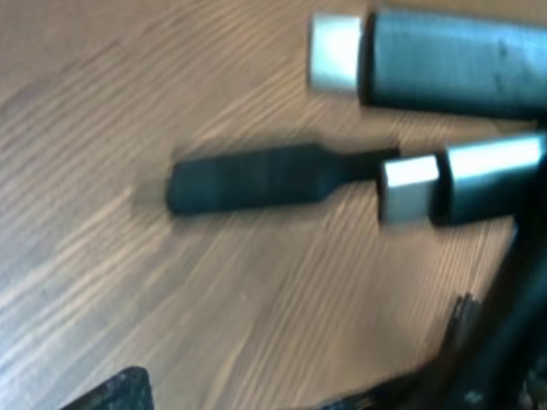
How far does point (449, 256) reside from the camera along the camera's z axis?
26.03 inches

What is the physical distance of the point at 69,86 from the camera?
0.481 m

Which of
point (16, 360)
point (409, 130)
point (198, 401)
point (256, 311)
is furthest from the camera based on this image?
point (409, 130)

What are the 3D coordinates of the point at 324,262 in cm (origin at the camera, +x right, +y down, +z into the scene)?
(5.7, 6.2, 54.5)

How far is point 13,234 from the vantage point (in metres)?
0.403

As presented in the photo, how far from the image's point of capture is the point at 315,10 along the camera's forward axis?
2.422 feet

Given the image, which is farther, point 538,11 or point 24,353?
point 538,11

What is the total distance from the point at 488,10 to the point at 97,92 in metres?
0.625

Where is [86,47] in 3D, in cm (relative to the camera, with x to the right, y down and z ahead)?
(-17.4, -14.9, 50.8)

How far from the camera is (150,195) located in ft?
1.559

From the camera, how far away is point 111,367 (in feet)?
1.297

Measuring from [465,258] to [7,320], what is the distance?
544 mm

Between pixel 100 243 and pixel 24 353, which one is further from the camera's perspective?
pixel 100 243

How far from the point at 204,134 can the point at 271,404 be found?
0.272 m

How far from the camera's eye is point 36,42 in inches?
19.05

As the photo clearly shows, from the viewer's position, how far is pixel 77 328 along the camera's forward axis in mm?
395

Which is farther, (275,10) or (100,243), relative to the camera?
(275,10)

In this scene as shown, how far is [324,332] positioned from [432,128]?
418mm

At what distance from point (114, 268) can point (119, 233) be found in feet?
0.105

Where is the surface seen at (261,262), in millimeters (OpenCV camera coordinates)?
(-10, 57, 504)

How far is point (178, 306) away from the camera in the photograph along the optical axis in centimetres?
44.2

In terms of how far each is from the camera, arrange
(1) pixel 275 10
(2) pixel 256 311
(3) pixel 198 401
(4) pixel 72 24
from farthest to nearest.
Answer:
1. (1) pixel 275 10
2. (4) pixel 72 24
3. (2) pixel 256 311
4. (3) pixel 198 401

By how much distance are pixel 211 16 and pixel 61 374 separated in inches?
16.80
